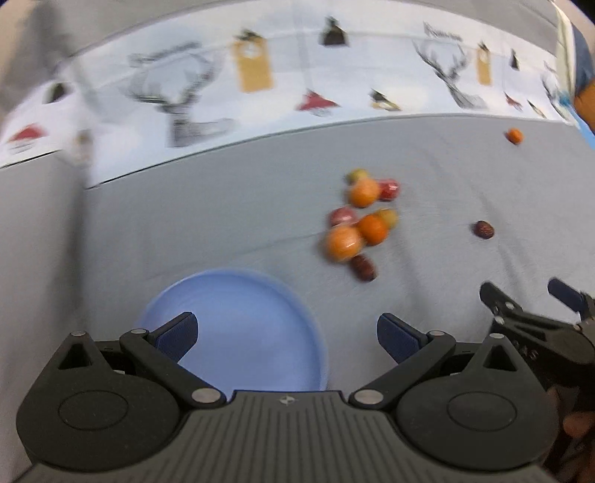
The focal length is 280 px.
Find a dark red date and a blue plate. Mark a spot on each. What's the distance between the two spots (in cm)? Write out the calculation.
Dark red date: at (363, 268), depth ≈ 31.1 cm
Blue plate: at (238, 308), depth ≈ 29.4 cm
Offset in the image plane ≈ 14.7 cm
Depth offset = 31.1 - 29.4 = 1.7 cm
Straight-line distance = sqrt(offset in the image plane^2 + depth offset^2) = sqrt(14.7^2 + 1.7^2) = 14.8 cm
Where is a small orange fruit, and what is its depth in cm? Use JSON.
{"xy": [515, 136], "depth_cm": 45.1}
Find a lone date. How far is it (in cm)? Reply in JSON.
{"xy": [483, 229], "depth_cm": 33.1}
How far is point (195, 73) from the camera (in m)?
0.422
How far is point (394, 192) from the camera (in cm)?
36.2
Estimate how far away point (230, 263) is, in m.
0.333
